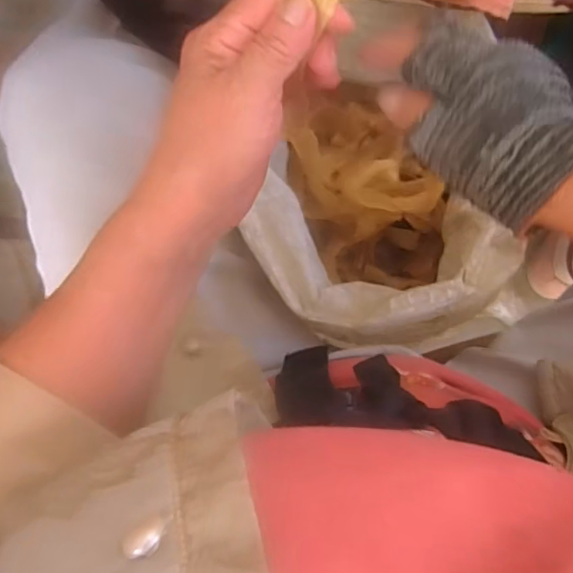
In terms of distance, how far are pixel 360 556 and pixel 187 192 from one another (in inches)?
6.32

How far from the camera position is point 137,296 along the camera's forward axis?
0.276 metres

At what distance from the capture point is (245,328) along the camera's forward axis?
1.485 ft

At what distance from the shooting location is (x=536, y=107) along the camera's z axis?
0.224 metres

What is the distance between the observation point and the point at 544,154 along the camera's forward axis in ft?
0.722

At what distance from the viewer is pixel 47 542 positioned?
0.182 meters

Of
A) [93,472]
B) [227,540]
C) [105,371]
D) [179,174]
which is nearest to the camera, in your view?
[227,540]

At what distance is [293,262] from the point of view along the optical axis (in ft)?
1.433

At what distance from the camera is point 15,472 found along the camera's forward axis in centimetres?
26.7

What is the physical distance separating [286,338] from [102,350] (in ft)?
0.675

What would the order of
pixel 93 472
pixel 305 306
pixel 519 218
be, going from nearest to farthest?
pixel 93 472 < pixel 519 218 < pixel 305 306

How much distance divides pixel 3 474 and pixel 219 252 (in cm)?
22.5

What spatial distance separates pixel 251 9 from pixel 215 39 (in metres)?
0.022

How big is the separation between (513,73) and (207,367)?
0.875 ft

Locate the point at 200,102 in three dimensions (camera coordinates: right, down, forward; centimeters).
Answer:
(-3.6, -8.1, 24.8)

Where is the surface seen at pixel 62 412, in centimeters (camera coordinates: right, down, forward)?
(-9.8, 5.5, 28.2)

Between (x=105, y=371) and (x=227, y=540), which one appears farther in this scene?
(x=105, y=371)

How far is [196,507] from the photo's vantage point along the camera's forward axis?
7.28 inches

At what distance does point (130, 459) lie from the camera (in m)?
0.208

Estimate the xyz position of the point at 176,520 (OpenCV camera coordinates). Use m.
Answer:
(-0.031, 0.068, 0.181)

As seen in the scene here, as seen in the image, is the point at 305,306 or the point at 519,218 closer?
the point at 519,218

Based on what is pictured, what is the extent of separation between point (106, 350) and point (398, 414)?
143 millimetres
